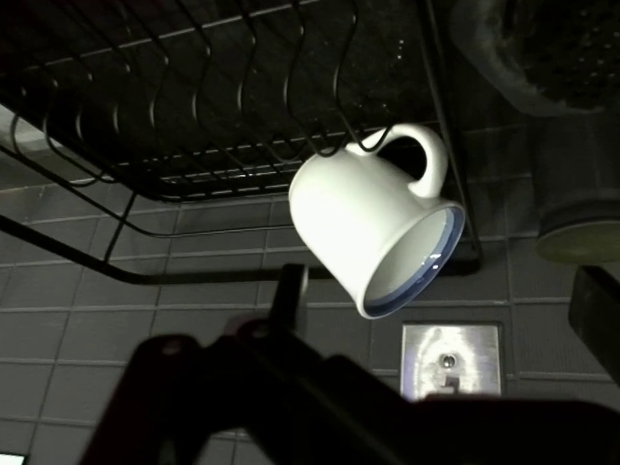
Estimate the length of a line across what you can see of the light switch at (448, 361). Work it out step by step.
Physical size ≈ 6.7 cm
Edge pixels: (400, 361), (502, 362)
Size in pixels = sqrt((502 - 400)^2 + (362 - 361)^2) = 102 px
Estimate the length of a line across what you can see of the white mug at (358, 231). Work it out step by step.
Physical size ≈ 9.1 cm
Edge pixels: (310, 249), (446, 200)
Size in pixels = sqrt((446 - 310)^2 + (249 - 200)^2) = 145 px
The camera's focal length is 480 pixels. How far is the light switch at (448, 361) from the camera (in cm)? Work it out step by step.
Depth = focal length * physical size / size in pixels = 480 * 6.7 / 102 = 31.5 cm
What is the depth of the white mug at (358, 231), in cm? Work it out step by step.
Depth = focal length * physical size / size in pixels = 480 * 9.1 / 145 = 30.1 cm
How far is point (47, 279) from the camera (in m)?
0.489
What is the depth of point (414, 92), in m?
0.307
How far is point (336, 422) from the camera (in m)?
0.082
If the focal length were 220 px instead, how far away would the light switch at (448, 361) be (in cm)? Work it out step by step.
Depth = focal length * physical size / size in pixels = 220 * 6.7 / 102 = 14.5 cm
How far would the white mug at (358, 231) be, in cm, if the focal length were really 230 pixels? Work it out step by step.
Depth = focal length * physical size / size in pixels = 230 * 9.1 / 145 = 14.4 cm
